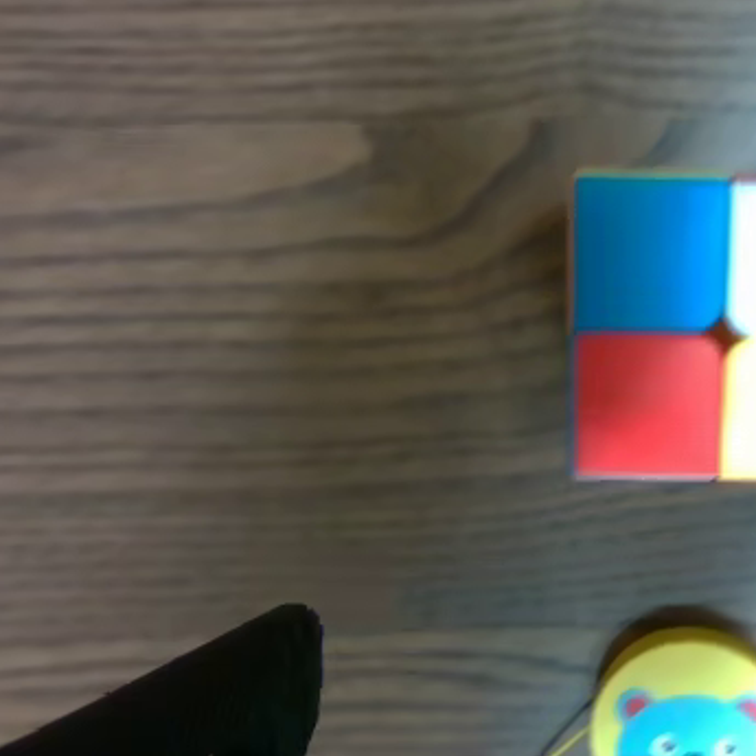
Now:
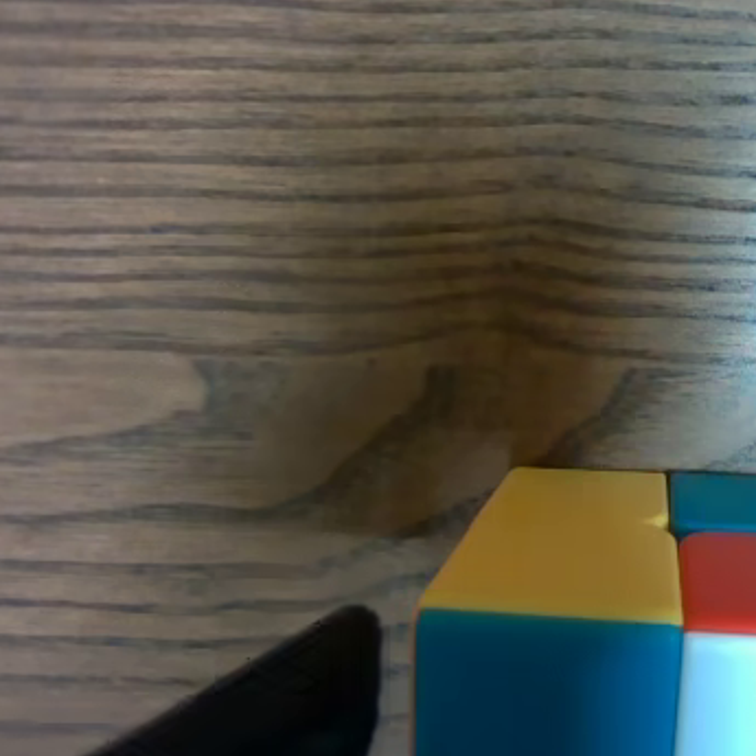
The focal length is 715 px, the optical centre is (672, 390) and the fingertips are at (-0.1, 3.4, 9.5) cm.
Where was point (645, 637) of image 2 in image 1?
[709, 187]
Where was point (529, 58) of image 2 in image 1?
out of view
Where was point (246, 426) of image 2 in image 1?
[402, 174]
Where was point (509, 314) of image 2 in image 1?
[588, 78]
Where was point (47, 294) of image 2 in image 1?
[259, 83]
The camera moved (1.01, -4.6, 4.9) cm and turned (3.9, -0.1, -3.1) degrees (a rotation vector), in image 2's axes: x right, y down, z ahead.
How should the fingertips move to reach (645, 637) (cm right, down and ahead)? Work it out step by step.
In image 1: (709, 187)
Lens distortion: small
Without the rotation = (709, 187) rotated by (-3.9, 0.1, 3.1) degrees = (719, 241)
Parallax in y = 241 - 637 = -396 px
Pixels from centre = 241 - 390 = -149 px
Depth = (focal length * move down - pixels from centre * move ahead) / parallax = (715 * (-4.6) - (-149) * 4.9) / (-396) = (-3289 - (-730.1)) / (-396) = -2558.9 / (-396) = 6.5 cm
Right of the camera = (x - centre x) * depth / focal length = (645 - 672) * 6.5 / 715 = -0.2 cm
Down from the camera = (y - centre y) * depth / focal length = (637 - 390) * 6.5 / 715 = 2.2 cm
From the fingertips = (right, down, depth) - fingertips = (-0.2, 2.2, 6.5) - (-0.1, 3.4, 9.5) = (-0.1, -1.2, -3.0) cm
Would closing now pinch that exact spot? no
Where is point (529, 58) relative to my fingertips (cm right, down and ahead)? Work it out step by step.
In image 1: out of view, so can't triangulate
Estimated depth: about 10.4 cm
Right of the camera = (x - centre x) * depth / focal length = (529 - 672) * 10.4 / 715 = -2.1 cm
Down from the camera = (y - centre y) * depth / focal length = (58 - 390) * 10.4 / 715 = -4.8 cm
From the fingertips = (right, down, depth) - fingertips = (-2.1, -4.8, 10.4) - (-0.1, 3.4, 9.5) = (-2.0, -8.2, 0.9) cm
Would closing now pinch that exact spot? no
